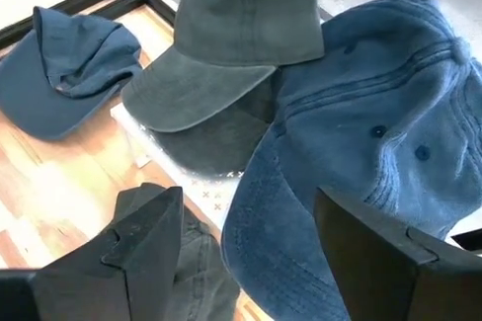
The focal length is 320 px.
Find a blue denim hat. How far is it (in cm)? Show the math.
Pixel: (382, 134)
Opposite edges: (226, 263), (470, 57)
Apparent span = √((470 − 226)² + (263 − 57)²) = 319 px
Real span ≈ 20.7 cm
Distance = focal length × real span / apparent span = 320 × 20.7 / 319 = 20.8 cm
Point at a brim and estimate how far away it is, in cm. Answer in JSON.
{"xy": [183, 89], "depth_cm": 27.9}
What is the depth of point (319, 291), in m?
0.216
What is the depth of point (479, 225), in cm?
135.7
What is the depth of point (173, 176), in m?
0.308
